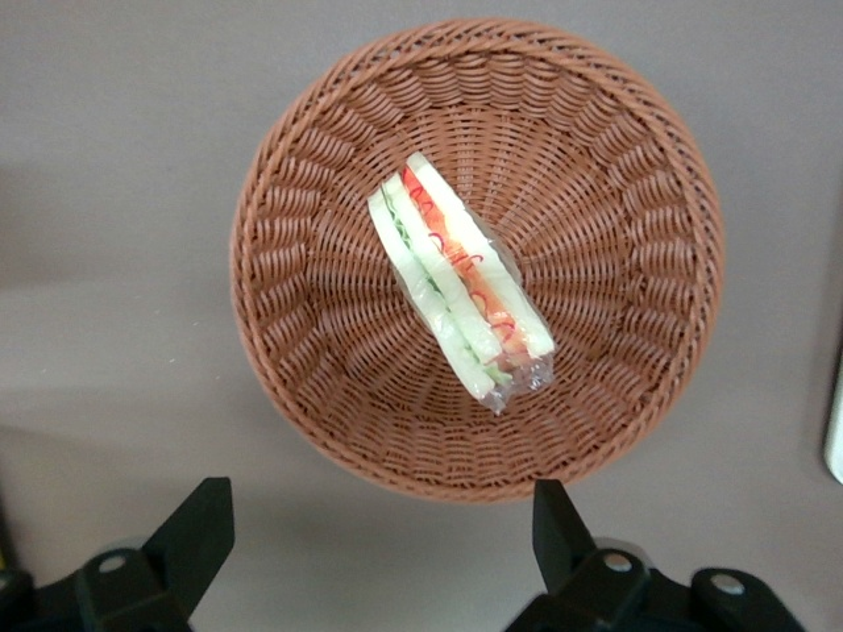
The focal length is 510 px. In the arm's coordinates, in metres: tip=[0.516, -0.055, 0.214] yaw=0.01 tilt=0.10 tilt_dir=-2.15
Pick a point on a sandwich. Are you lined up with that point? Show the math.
Sandwich: at (460, 277)
Going straight down, the gripper lands at: (421, 329)
Offset right in the picture ≈ 0.024 m
Offset up in the picture ≈ 0.049 m
Picture right, in the arm's axes = (cos(yaw), sin(yaw)) = (cos(0.01), sin(0.01)) = (1.000, 0.010)
Picture up, in the arm's axes = (-sin(yaw), cos(yaw)) = (-0.010, 1.000)
Move = offset right × picture right + offset up × picture up = 0.024 × (1.000, 0.010) + 0.049 × (-0.010, 1.000) = (0.024, 0.049) m
New position = tip + move = (0.516, -0.055) + (0.024, 0.049) = (0.540, -0.006) m
Distance to move = √(0.024² + 0.049²) = 0.055 m
Lined up (within 0.02 m)? 0.055 ≥ 0.02, so no
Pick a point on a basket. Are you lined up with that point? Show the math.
Basket: at (303, 331)
Going straight down, the gripper lands at: (421, 329)
Offset right in the picture ≈ -0.081 m
Offset up in the picture ≈ 0.001 m
Picture right, in the arm's axes = (cos(yaw), sin(yaw)) = (cos(0.01), sin(0.01)) = (1.000, 0.010)
Picture up, in the arm's axes = (-sin(yaw), cos(yaw)) = (-0.010, 1.000)
Move = offset right × picture right + offset up × picture up = -0.081 × (1.000, 0.010) + 0.001 × (-0.010, 1.000) = (-0.081, 0.000) m
New position = tip + move = (0.516, -0.055) + (-0.081, 0.000) = (0.435, -0.055) m
Distance to move = √((-0.081)² + 0.000²) = 0.081 m
Lined up (within 0.02 m)? 0.081 ≥ 0.02, so no
